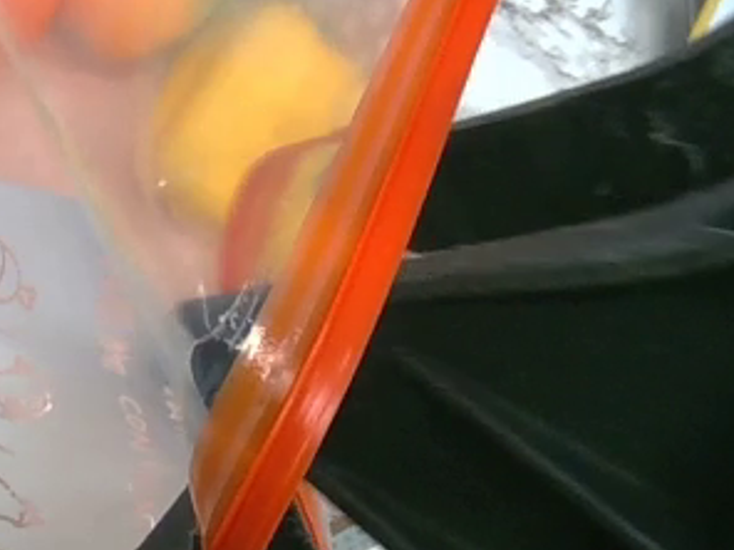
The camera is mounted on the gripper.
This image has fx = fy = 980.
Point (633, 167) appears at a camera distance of 21 centimetres.
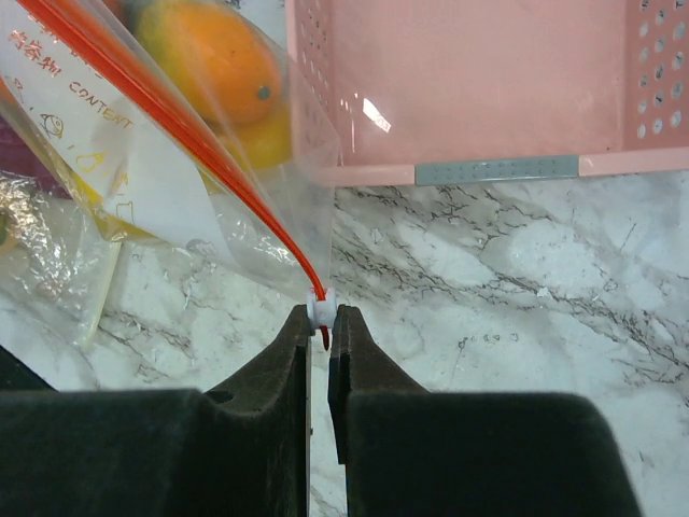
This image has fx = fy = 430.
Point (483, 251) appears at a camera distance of 30 centimetres.
